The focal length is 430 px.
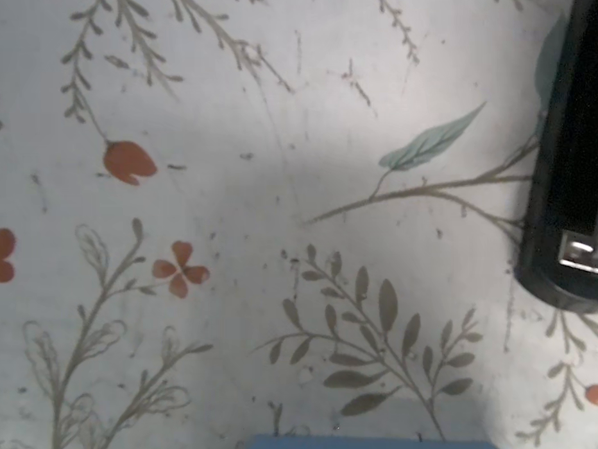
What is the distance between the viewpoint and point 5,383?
111mm

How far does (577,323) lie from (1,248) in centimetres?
14.0

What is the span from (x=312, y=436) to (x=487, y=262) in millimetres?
59

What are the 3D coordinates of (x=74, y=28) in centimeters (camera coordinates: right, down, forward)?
(-5.0, -4.1, 11.4)

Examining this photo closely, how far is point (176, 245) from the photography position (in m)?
0.109

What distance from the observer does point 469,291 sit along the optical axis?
3.96 inches

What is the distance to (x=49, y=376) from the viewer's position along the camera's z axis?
110mm

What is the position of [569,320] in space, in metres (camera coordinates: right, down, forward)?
(0.068, 0.022, 0.097)

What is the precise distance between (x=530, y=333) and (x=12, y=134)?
13.1cm

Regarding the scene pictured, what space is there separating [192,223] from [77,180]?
0.091ft

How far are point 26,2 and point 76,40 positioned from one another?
0.013 meters

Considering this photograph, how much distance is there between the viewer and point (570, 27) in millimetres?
99

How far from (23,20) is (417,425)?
129mm

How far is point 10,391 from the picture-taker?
11.0cm

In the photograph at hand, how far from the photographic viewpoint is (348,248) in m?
0.104

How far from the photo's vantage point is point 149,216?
11.0 cm

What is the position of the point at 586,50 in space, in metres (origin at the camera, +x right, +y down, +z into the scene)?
(0.063, -0.036, 0.090)

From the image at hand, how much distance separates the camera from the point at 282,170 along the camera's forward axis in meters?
0.107
